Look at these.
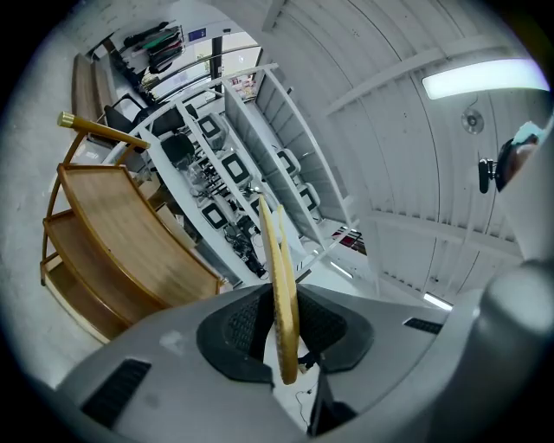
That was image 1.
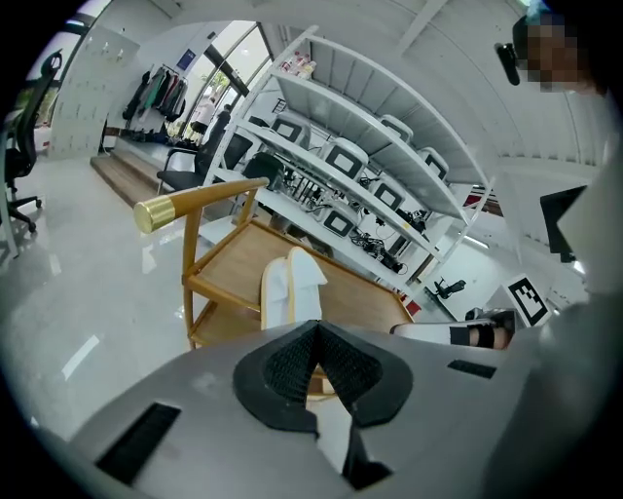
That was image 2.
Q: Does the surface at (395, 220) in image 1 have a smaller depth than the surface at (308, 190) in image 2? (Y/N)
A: Y
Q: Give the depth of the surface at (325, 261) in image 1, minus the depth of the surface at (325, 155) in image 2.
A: 4.72 m
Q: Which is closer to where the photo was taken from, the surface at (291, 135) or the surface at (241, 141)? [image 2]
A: the surface at (291, 135)
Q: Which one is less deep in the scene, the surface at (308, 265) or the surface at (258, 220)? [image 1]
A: the surface at (258, 220)
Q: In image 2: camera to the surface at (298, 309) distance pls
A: approximately 0.20 m
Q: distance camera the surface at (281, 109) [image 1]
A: approximately 1.12 m
